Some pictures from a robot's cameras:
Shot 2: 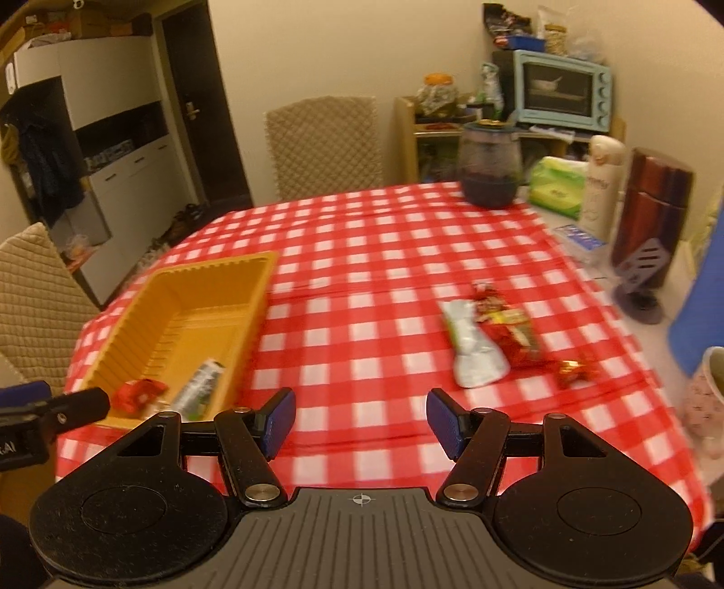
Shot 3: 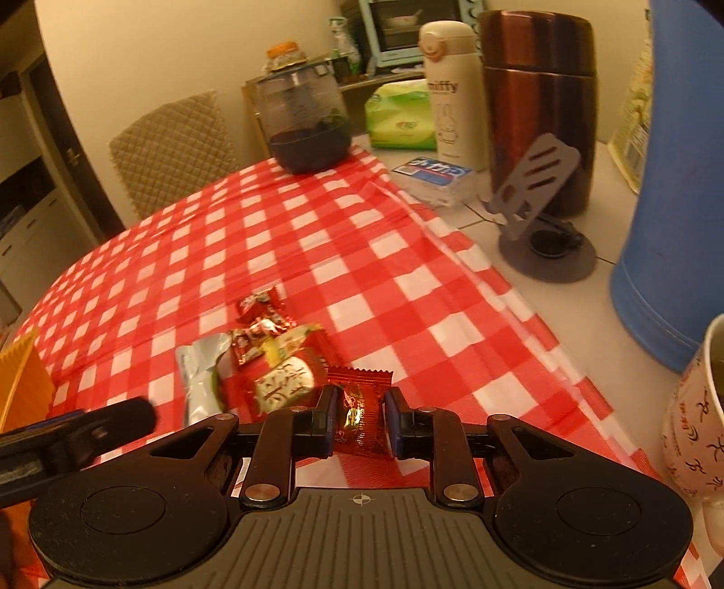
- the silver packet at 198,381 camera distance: 20 centimeters
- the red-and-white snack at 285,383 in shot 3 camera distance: 18 centimeters
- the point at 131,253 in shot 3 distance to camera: 43 centimeters
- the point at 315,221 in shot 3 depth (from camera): 35 centimeters
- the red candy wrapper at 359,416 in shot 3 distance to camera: 13 centimeters
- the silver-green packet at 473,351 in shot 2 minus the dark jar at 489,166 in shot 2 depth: -23 centimeters
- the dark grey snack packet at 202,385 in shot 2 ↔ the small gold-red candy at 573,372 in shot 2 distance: 39 centimeters
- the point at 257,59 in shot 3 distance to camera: 98 centimeters
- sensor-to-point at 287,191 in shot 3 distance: 44 centimeters
